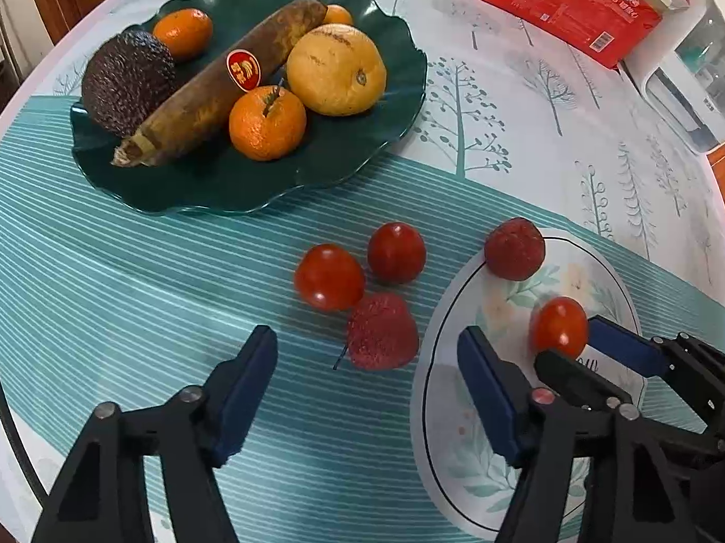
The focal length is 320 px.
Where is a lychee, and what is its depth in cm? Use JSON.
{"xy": [382, 332], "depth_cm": 11.9}
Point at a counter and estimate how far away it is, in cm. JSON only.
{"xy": [105, 293], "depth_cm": 12.6}
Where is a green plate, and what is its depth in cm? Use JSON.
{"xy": [407, 69], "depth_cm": 18.3}
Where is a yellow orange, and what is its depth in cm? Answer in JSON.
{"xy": [337, 69], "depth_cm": 13.8}
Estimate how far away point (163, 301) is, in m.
0.131
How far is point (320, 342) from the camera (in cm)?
14.0
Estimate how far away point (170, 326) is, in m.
0.129
